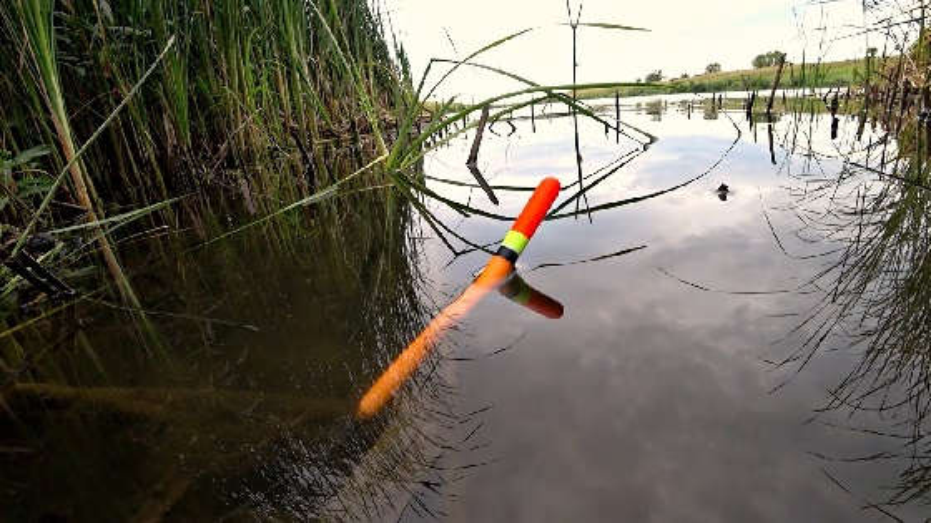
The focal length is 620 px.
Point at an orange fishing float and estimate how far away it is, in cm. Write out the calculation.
Pixel: (467, 299)
Endpoints: (361, 417), (557, 180)
Span in the image = √((557 − 361)² + (417 − 180)²) = 308 px
Physical span ≈ 17.0 cm
Depth = focal length × physical span ÷ span in the image = 620 × 17.0 ÷ 308 = 34.2 cm
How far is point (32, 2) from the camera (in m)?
0.36
